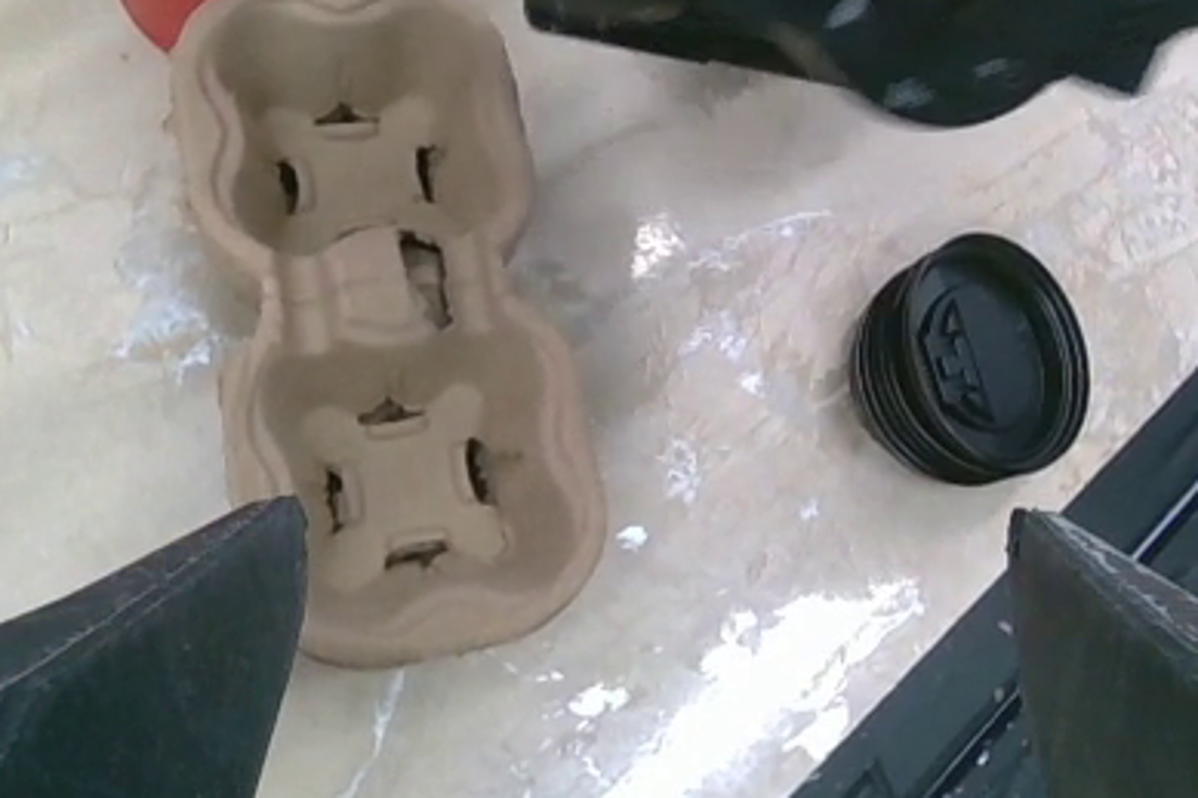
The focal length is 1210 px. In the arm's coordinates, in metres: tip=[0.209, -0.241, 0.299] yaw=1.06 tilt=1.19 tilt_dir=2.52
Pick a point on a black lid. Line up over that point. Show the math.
Black lid: at (968, 362)
Going straight down, the gripper lands at: (483, 644)
Gap right in the image: about 0.181 m
Gap up in the image: about 0.112 m
Image right, in the arm's axes = (cos(yaw), sin(yaw)) = (cos(1.06), sin(1.06)) = (0.489, 0.872)
Image up, in the arm's axes = (-sin(yaw), cos(yaw)) = (-0.872, 0.489)
Move = gap right * image right + gap up * image up = 0.181 * (0.489, 0.872) + 0.112 * (-0.872, 0.489) = (-0.009, 0.213) m
Target = tip + move = (0.209, -0.241) + (-0.009, 0.213) = (0.200, -0.028) m
Length of the move = sqrt((-0.009)^2 + 0.213^2) = 0.213 m
Lined up before the move (within 0.02 m)? 0.213 >= 0.02, so no
